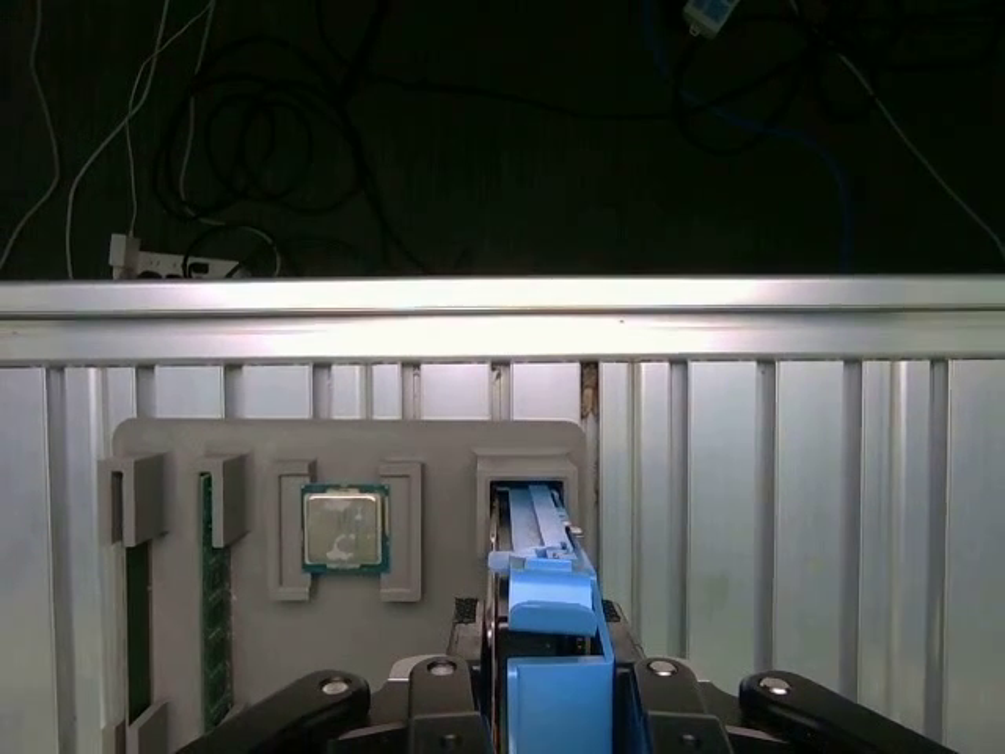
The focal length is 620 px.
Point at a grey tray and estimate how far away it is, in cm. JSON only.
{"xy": [426, 448], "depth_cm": 26.8}
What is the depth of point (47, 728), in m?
0.28
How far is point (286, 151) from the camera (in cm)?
109.8
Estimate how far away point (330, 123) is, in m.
1.10
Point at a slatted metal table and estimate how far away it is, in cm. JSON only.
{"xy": [785, 503], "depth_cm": 28.3}
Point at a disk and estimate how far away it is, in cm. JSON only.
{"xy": [542, 589], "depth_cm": 13.2}
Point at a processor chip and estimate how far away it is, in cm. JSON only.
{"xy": [343, 530], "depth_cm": 25.8}
